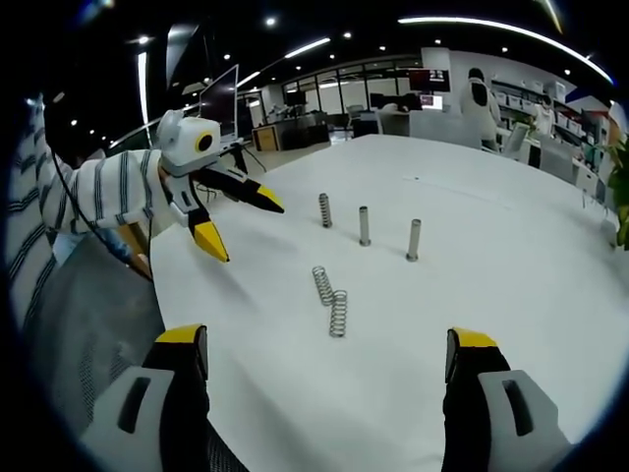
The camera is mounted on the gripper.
In this image, is the spot at pixel x=178, y=177 over 0.3 metres away from the camera? Answer yes or no.
no
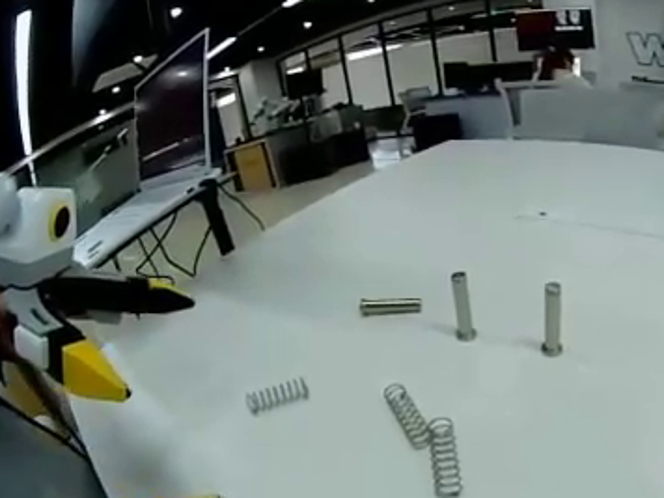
In this image, is the spot at pixel x=146, y=431 over 0.7 metres away from the camera? Answer yes or no.
no
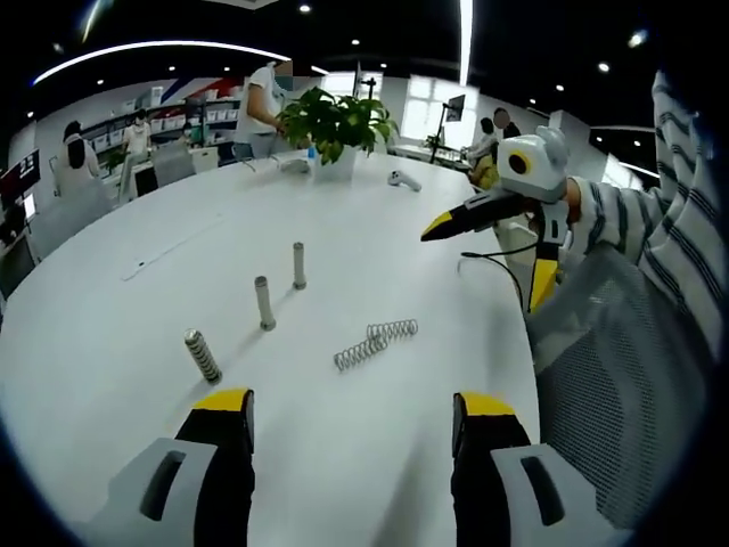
In this image, is the spot at pixel x=418, y=356 over 0.14 metres away from the camera? Answer yes or no.
yes
